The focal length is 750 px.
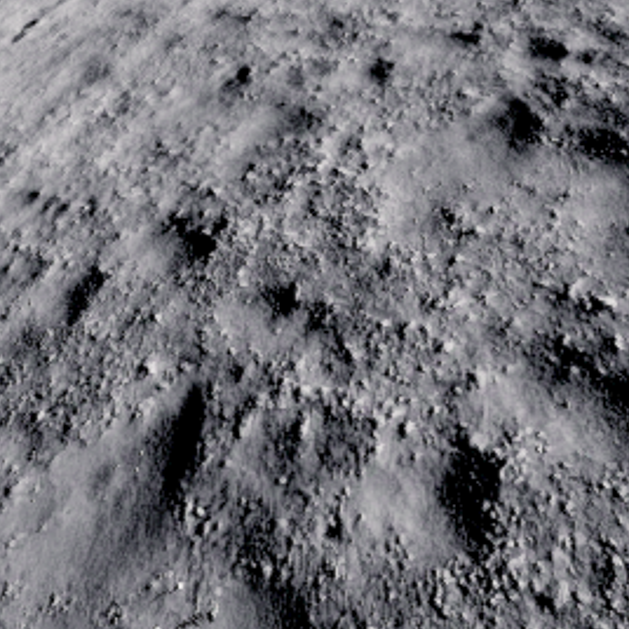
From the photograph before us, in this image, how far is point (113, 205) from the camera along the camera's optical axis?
7.81m

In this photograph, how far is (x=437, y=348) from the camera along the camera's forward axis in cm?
482

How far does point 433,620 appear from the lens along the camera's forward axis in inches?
140

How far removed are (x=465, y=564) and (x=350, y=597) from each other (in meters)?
0.60

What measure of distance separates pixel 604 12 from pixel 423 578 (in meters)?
6.67

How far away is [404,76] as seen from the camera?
8123 mm

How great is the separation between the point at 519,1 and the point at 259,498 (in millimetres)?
7121

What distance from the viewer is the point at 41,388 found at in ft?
19.6

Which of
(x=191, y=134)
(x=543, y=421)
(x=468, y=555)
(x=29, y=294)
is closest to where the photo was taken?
(x=468, y=555)

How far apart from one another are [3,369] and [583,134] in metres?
5.12

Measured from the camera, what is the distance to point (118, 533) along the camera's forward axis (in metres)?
4.67

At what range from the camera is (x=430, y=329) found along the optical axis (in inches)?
195

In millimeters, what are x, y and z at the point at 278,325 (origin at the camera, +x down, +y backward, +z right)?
(65, -5547, -234)

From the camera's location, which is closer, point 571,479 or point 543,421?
point 571,479

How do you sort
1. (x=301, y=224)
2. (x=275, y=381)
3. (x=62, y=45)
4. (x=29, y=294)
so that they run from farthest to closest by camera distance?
(x=62, y=45) > (x=29, y=294) > (x=301, y=224) > (x=275, y=381)

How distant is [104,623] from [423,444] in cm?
195

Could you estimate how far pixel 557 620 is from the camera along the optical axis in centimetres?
332

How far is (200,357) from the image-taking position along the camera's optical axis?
558 centimetres

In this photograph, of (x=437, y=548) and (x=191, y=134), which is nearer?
(x=437, y=548)

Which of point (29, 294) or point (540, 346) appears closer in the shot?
point (540, 346)

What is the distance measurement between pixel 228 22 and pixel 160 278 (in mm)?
6181

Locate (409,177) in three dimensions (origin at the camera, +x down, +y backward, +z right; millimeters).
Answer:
(-1217, -6497, 862)

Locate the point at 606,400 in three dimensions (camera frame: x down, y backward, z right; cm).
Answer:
(47, -403, 163)
